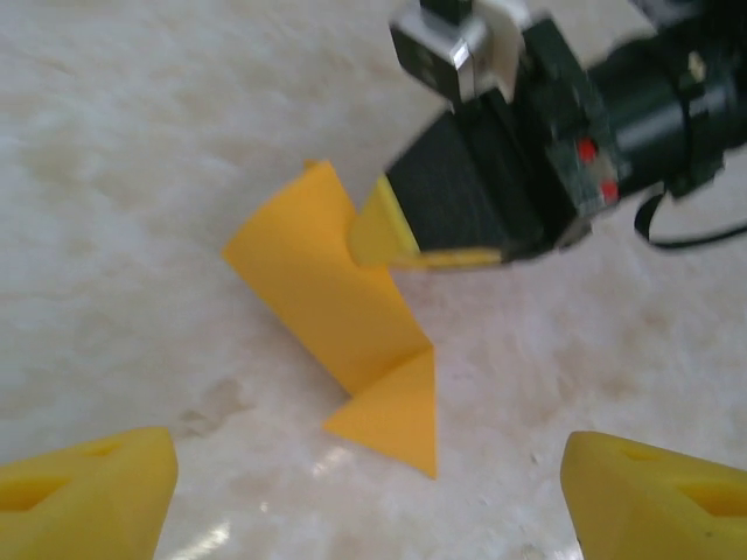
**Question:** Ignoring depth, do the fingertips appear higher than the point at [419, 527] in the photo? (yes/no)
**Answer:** Yes.

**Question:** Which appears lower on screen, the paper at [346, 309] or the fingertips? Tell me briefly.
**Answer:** In the camera image, the fingertips appear lower than the paper at [346, 309].

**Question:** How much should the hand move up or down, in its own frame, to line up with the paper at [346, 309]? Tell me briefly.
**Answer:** It's 1.3 inches down.

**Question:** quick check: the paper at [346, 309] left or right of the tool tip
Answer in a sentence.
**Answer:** Relative to the gripper, the paper at [346, 309] is on the left.

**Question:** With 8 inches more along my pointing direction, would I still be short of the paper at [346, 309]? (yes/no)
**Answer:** no

